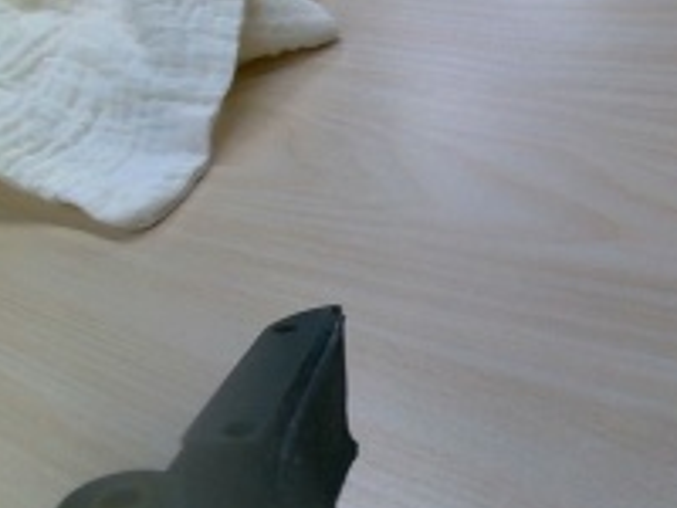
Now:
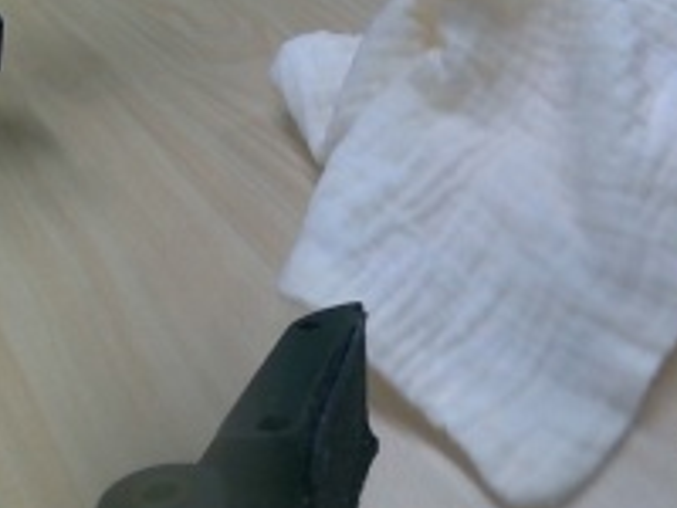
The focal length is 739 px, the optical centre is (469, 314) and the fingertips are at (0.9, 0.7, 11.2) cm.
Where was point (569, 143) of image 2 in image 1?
out of view
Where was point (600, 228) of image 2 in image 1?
[150, 32]
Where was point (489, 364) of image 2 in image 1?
[93, 155]
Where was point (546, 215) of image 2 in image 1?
[114, 43]
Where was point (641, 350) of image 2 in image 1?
[202, 104]
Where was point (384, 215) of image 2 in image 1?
out of view
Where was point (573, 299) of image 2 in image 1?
[144, 87]
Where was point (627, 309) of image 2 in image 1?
[184, 80]
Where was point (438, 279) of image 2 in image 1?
[39, 112]
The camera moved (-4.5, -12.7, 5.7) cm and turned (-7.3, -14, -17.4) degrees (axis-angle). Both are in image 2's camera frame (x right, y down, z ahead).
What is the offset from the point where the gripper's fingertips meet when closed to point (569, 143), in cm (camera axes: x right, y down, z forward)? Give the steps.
Match in image 1: out of view, so can't triangulate
Depth ≈ 21.2 cm
Right of the camera = (x - centre x) · depth / focal length = (569 - 469) · 21.2 / 739 = 2.9 cm
Down from the camera = (y - centre y) · depth / focal length = (143 - 314) · 21.2 / 739 = -4.9 cm
From the fingertips = (right, down, depth) - fingertips = (2.9, -4.9, 21.2) - (0.9, 0.7, 11.2) = (2.0, -5.6, 10.0) cm
Would the fingertips close on that exact spot? no
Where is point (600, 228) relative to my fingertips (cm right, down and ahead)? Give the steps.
Match in image 1: (150, 32)
Lens distortion: small
Corrected for the turn = (150, 32) rotated by (7.3, 14, 17.4) degrees = (442, -118)
Shift in y = -118 - 228 = -346 px
Pixels from centre = -118 - 314 = -432 px
Depth = (focal length · move down - pixels from centre · move ahead) / shift = (739 · (-12.7) - (-432) · 5.7) / (-346) = (-9385.3 - (-2462.4)) / (-346) = -6922.9 / (-346) = 20.0 cm
Right of the camera = (x - centre x) · depth / focal length = (600 - 469) · 20.0 / 739 = 3.5 cm
Down from the camera = (y - centre y) · depth / focal length = (228 - 314) · 20.0 / 739 = -2.3 cm
From the fingertips = (right, down, depth) - fingertips = (3.5, -2.3, 20.0) - (0.9, 0.7, 11.2) = (2.6, -3.0, 8.8) cm
Would the fingertips close on that exact spot? no
